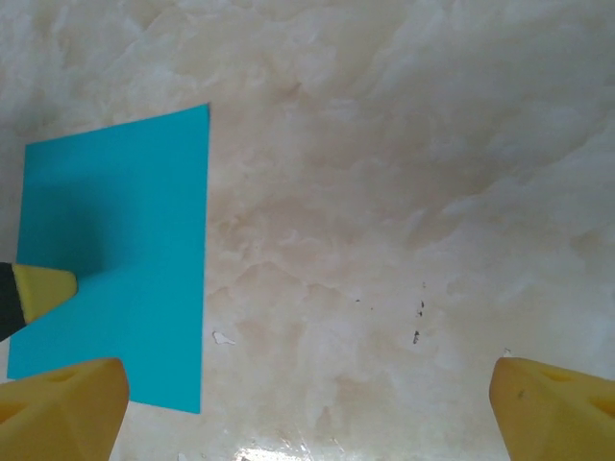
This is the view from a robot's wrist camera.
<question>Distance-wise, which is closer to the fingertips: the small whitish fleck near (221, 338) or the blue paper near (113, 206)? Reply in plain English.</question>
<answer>It would be the small whitish fleck.</answer>
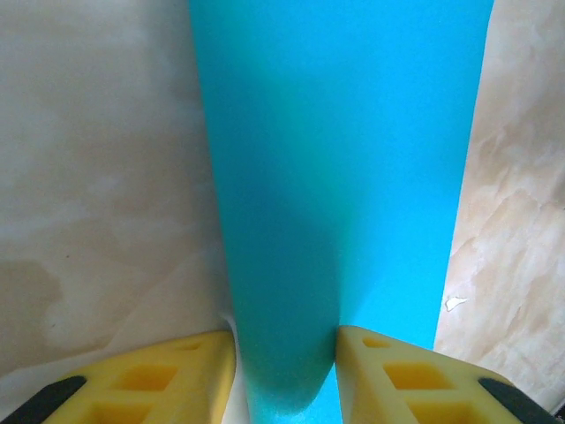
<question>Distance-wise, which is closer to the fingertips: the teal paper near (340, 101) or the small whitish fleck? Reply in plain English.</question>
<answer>It would be the teal paper.</answer>
